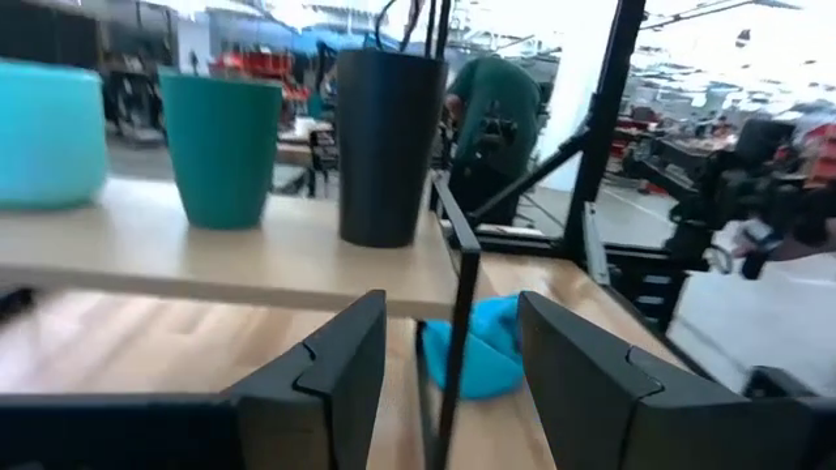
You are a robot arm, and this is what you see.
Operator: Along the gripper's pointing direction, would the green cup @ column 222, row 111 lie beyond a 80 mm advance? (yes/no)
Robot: yes
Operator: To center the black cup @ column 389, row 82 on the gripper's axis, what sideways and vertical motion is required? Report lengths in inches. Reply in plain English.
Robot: The alignment correction needed for the black cup @ column 389, row 82 in the tool frame is 1.2 in left and 2.2 in up.
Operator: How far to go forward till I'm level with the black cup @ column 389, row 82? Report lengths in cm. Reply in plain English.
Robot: In the pointing direction, the distance still to close between the jaws and the black cup @ column 389, row 82 is 17.5 cm.
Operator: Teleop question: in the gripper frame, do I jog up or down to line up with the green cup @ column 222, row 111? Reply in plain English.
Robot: To aim directly at the green cup @ column 222, row 111, the end effector must shift, in its own frame, up.
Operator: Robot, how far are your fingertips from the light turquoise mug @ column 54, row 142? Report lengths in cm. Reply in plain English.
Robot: The light turquoise mug @ column 54, row 142 sits 31.1 cm from the gripper's fingertips.
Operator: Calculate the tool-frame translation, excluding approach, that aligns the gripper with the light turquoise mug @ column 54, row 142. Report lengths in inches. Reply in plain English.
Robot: Aligning the claw with the light turquoise mug @ column 54, row 142 in the gripper's own frame takes 9.9 in left and 0.8 in up.
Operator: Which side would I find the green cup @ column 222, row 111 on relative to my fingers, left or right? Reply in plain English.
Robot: Relative to the gripper, the green cup @ column 222, row 111 is on the left.
